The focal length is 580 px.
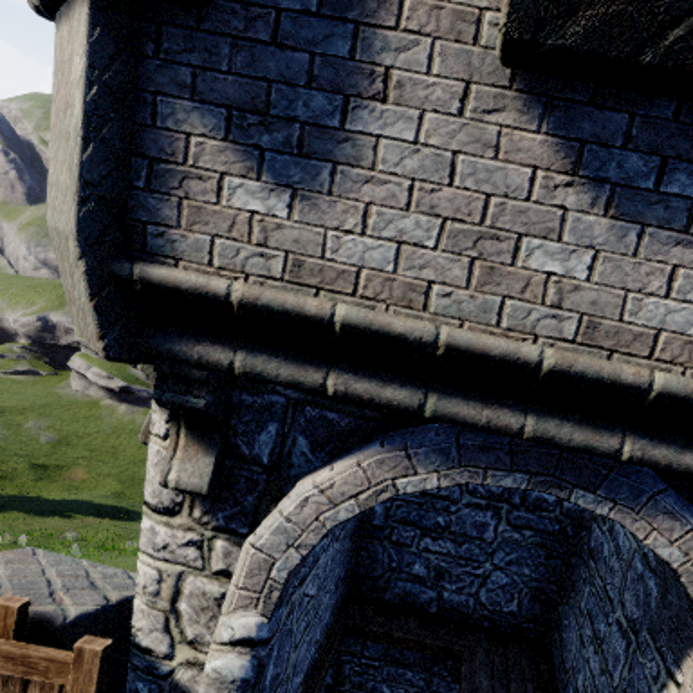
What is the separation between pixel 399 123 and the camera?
2.83 m

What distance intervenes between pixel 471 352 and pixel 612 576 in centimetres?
425

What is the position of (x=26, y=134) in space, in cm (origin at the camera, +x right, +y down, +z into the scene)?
(-4099, -2698, 8597)

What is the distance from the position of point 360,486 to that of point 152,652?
83.8 inches

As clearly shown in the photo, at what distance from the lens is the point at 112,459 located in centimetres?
4576

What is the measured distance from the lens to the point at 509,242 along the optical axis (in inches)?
109

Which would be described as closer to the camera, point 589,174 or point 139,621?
point 589,174

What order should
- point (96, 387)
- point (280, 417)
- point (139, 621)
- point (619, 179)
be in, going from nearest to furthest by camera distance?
point (619, 179) → point (280, 417) → point (139, 621) → point (96, 387)

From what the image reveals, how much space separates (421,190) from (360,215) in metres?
0.32

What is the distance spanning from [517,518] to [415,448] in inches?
191

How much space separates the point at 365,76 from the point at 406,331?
118 centimetres

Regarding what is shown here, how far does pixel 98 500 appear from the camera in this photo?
126 feet

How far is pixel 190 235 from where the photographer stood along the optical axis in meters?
3.14

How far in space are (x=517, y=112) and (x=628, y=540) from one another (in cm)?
452

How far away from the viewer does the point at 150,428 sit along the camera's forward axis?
3.95 meters

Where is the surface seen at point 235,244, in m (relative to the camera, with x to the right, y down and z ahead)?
(-0.53, -0.49, 3.09)

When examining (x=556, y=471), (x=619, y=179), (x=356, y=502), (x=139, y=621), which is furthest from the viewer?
(x=139, y=621)

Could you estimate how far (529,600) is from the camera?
739 cm

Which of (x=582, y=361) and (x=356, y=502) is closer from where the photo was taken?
(x=582, y=361)

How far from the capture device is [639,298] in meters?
2.64

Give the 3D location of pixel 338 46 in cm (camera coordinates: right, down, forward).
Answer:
(-1, -136, 286)

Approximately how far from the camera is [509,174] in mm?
2730
